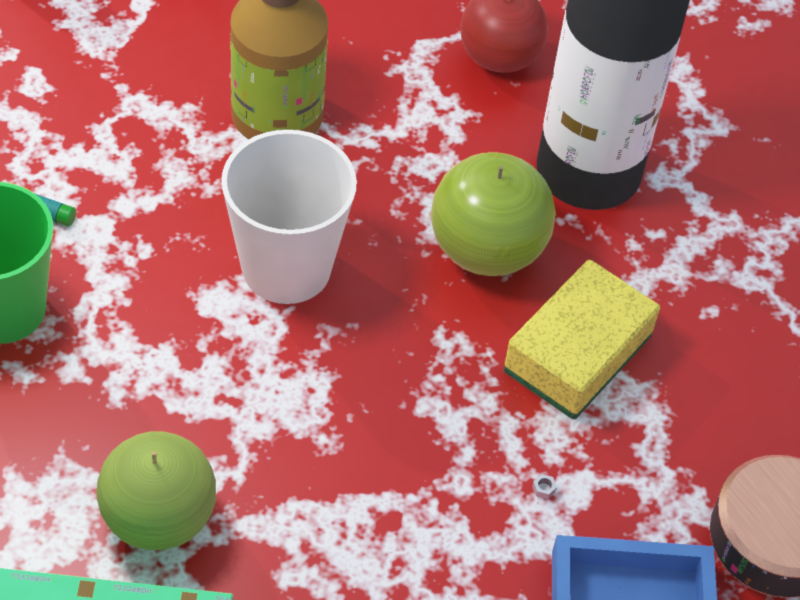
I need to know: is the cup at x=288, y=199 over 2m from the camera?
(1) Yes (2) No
(2) No
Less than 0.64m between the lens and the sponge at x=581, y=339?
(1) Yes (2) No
(2) No
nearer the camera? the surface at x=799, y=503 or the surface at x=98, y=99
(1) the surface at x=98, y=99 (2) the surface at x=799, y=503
(2) the surface at x=799, y=503
